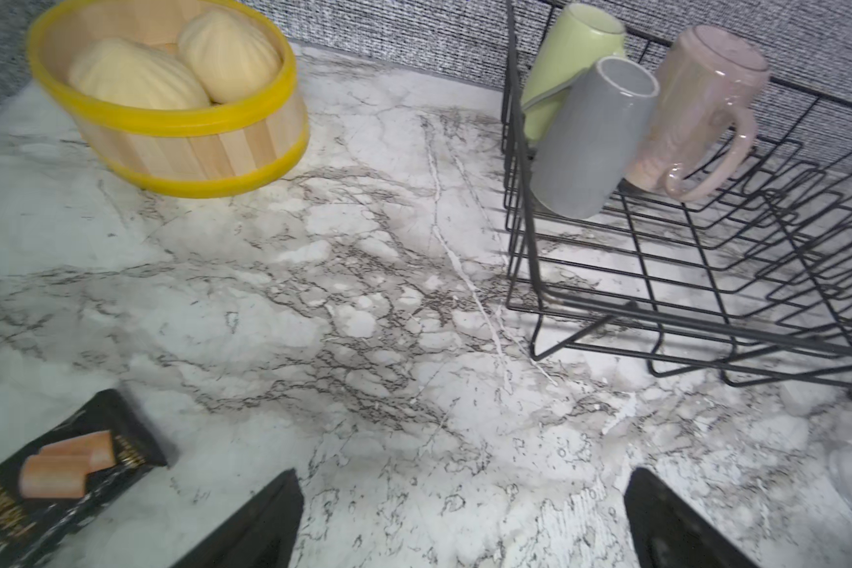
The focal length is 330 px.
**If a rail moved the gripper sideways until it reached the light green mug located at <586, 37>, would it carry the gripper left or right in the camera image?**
right

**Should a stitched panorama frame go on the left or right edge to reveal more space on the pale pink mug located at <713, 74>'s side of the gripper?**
right

